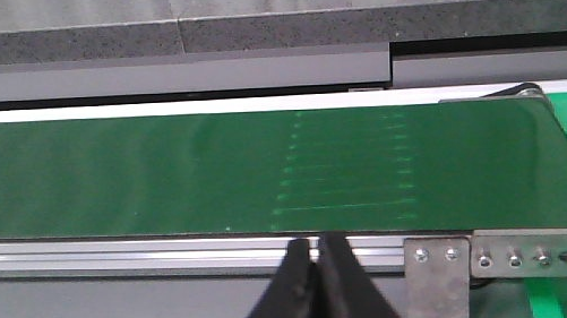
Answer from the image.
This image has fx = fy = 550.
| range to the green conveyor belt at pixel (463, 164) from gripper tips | 242 mm |
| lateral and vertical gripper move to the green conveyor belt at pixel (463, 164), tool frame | right 91 mm; down 71 mm |
